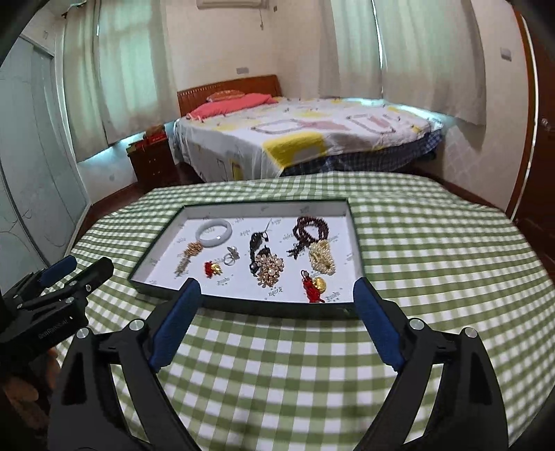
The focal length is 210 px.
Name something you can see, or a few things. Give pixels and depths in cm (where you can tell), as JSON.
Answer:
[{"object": "shallow dark-green cardboard tray", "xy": [354, 222], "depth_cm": 30.3}, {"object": "white jade bangle", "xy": [213, 232]}]

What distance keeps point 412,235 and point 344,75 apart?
188.3 centimetres

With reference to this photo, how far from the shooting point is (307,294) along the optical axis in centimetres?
25.2

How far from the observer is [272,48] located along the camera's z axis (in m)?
2.217

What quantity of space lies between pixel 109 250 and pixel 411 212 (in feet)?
2.145

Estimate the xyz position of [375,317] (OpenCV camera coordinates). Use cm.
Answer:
(4.6, 4.4, 8.6)

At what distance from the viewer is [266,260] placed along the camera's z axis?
0.309m

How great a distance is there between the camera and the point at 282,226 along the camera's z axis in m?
0.373

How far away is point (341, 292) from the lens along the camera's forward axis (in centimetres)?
24.9

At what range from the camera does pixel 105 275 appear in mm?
130

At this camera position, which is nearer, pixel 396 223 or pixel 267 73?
pixel 396 223

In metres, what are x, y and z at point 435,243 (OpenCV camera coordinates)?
(0.264, 0.033, 0.286)

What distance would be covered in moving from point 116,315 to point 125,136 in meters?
2.325

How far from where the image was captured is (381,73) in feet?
4.298

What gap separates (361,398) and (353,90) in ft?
6.767

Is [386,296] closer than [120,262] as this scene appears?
Yes

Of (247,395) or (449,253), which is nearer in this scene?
(247,395)

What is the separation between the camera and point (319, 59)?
1691 millimetres
